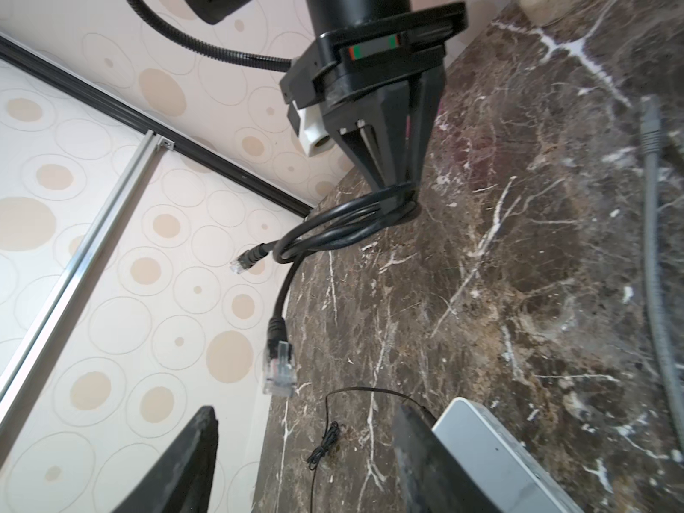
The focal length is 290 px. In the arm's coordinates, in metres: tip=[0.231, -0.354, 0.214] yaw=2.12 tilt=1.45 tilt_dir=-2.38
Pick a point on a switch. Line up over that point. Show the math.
Switch: pixel (488, 447)
Going straight down, the gripper lands at: (610, 497)
Error right in the image ≈ -0.045 m
Error up in the image ≈ 0.032 m
Image right, in the arm's axes = (cos(yaw), sin(yaw)) = (cos(2.12), sin(2.12)) = (-0.522, 0.853)
Image up, in the arm's axes = (-sin(yaw), cos(yaw)) = (-0.853, -0.522)
Move = error right * image right + error up * image up = -0.045 * (-0.522, 0.853) + 0.032 * (-0.853, -0.522) = (-0.004, -0.055) m
Goal = tip + move = (0.231, -0.354) + (-0.004, -0.055) = (0.227, -0.409) m
Distance to move = sqrt((-0.004)^2 + (-0.055)^2) = 0.055 m
Lined up already (within 0.02 m)? 0.055 >= 0.02, so no
